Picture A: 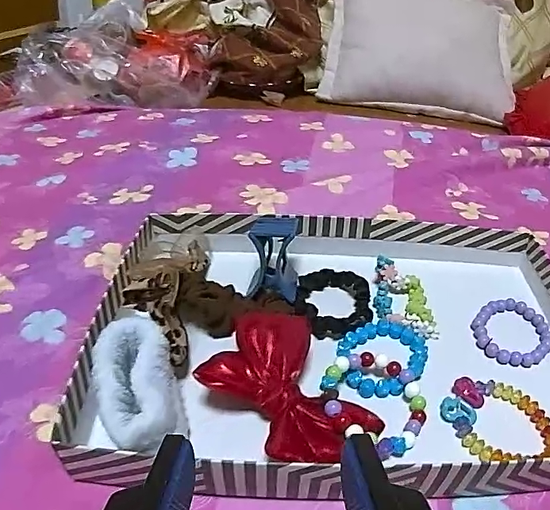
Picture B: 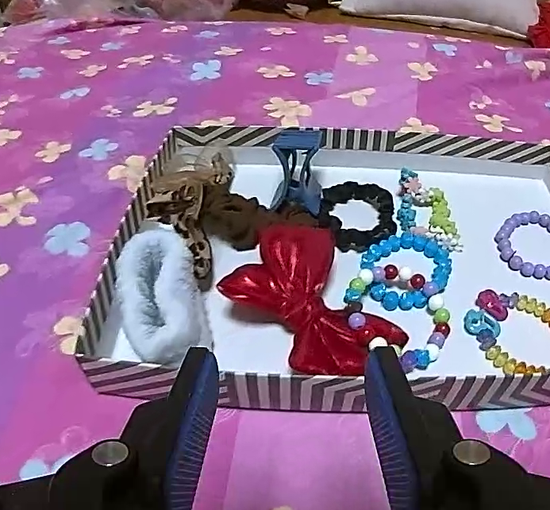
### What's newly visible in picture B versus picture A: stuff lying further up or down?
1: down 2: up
1: down

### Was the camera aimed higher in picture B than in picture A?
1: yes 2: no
2: no

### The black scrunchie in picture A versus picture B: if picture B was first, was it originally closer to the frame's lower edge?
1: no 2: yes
1: no

